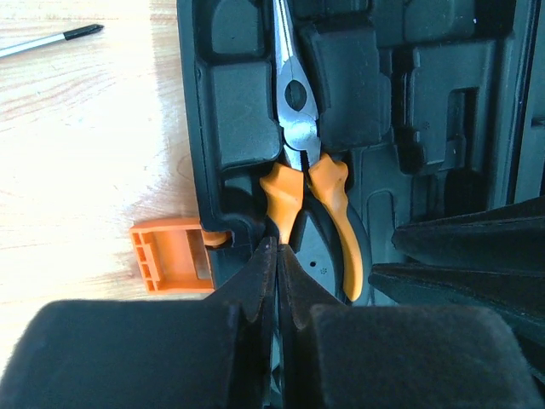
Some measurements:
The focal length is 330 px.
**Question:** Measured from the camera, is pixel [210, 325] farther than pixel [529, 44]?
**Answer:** No

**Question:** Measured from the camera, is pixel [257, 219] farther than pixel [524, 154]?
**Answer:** No

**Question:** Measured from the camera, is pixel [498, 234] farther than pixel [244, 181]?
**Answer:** No

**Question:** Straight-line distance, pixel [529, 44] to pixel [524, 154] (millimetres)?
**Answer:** 52

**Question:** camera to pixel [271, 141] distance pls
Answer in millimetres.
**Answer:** 138

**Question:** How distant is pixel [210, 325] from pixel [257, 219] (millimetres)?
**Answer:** 112

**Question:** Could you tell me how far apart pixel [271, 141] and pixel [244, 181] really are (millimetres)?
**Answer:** 22

